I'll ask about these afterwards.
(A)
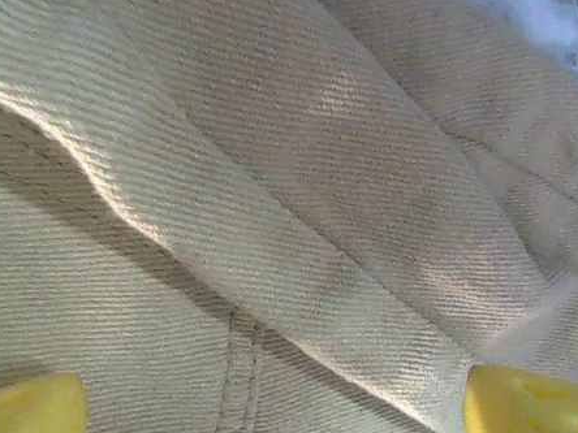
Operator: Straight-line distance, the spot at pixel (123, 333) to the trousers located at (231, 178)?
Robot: About 1.6 inches.
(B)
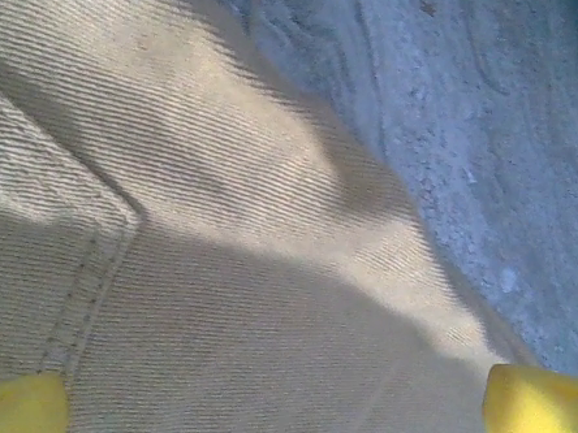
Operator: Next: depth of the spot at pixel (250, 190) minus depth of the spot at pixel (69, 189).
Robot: 0.9 inches behind.
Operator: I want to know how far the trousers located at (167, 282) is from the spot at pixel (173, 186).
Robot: approx 1.1 inches
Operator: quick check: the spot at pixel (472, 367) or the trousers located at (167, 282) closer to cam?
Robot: That would be the trousers located at (167, 282).
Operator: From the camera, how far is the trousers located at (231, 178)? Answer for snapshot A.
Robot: Looks like 3.7 inches.
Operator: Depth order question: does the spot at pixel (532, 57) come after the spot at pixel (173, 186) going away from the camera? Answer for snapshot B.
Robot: Yes
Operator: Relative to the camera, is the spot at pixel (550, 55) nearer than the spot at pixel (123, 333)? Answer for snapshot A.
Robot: No
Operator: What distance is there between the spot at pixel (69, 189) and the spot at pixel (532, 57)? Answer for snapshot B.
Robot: Looks like 7.5 inches.
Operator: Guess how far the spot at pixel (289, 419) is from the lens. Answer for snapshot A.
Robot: Its depth is about 4.9 inches.
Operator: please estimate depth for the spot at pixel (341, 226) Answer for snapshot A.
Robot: I'd estimate 4.4 inches.
